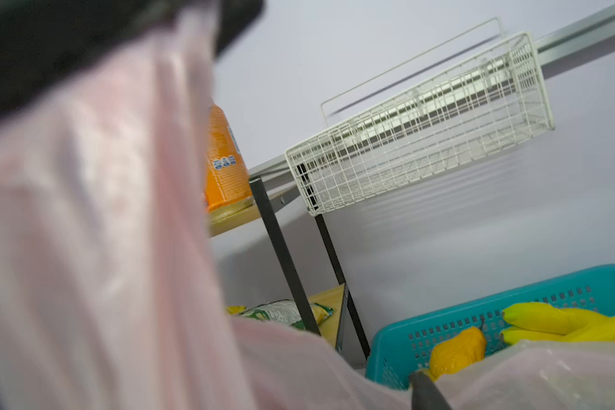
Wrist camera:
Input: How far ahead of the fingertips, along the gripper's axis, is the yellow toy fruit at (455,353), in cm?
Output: ~22.1 cm.
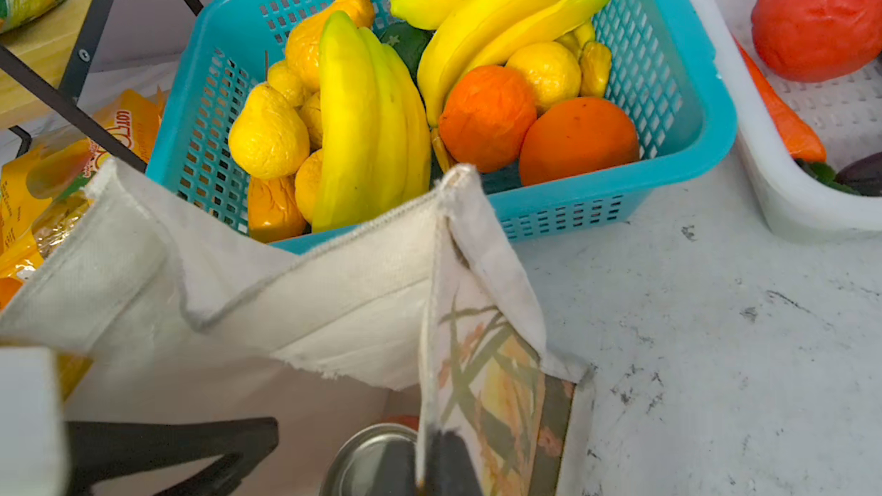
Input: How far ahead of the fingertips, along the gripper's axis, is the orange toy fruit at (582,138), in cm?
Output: ~20.5 cm.
